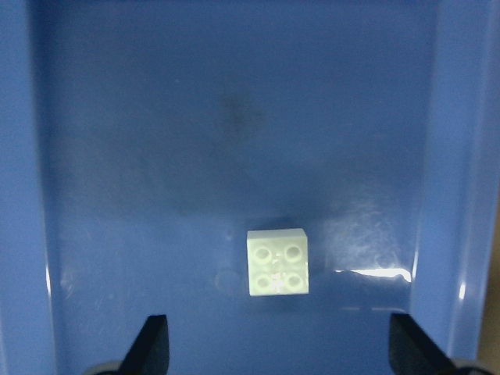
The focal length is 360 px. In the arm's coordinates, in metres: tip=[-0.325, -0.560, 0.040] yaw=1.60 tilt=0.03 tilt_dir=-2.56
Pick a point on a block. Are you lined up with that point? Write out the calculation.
Block: at (276, 253)
Spot straight below the gripper: (276, 290)
Error right in the image ≈ 0.001 m
Error up in the image ≈ 0.021 m
Image right, in the arm's axes = (cos(yaw), sin(yaw)) = (cos(1.60), sin(1.60)) = (-0.029, 1.000)
Image up, in the arm's axes = (-sin(yaw), cos(yaw)) = (-1.000, -0.029)
Move = error right × image right + error up × image up = 0.001 × (-0.029, 1.000) + 0.021 × (-1.000, -0.029) = (-0.021, 0.000) m
Target = tip + move = (-0.325, -0.560) + (-0.021, 0.000) = (-0.346, -0.560) m
Length of the move = √((-0.021)² + 0.000²) = 0.021 m
Lined up (within 0.02 m)? 0.021 ≥ 0.02, so no
